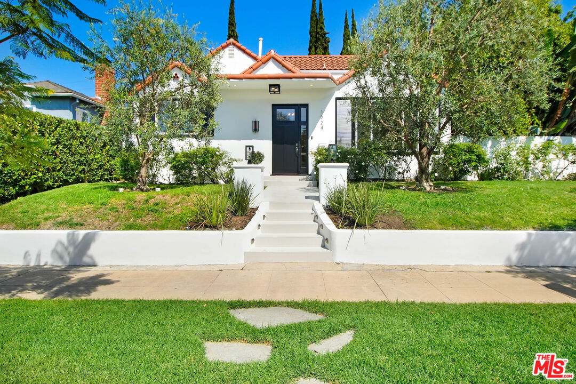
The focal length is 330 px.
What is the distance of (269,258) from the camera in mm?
6730

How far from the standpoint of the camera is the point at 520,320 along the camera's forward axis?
3.96 meters

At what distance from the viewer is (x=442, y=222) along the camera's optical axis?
7215 millimetres

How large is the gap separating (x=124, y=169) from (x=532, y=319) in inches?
463

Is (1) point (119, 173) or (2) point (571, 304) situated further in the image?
(1) point (119, 173)

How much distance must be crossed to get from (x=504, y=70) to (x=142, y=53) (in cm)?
910

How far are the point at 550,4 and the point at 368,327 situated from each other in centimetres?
1510

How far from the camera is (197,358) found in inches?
126

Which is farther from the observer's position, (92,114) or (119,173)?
(119,173)

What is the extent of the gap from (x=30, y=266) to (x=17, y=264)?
1.23 feet

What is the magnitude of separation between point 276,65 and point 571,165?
11545 millimetres

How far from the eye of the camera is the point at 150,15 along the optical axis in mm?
8297

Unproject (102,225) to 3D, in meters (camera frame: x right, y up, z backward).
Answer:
(-4.17, -0.76, -7.39)

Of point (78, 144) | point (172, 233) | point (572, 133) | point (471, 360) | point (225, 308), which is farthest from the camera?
point (572, 133)

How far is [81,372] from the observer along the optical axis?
296 centimetres

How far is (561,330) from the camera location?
3.71 metres

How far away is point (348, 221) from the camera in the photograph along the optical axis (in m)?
7.32

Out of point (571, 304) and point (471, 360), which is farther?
point (571, 304)

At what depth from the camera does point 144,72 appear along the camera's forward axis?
28.8 feet

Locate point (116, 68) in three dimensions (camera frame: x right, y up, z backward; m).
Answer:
(-4.45, 3.21, -8.52)

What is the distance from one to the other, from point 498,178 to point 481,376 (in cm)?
1105

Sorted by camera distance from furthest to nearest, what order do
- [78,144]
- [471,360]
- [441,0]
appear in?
[78,144], [441,0], [471,360]

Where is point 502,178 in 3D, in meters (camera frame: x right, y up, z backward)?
(7.74, 0.47, -11.90)
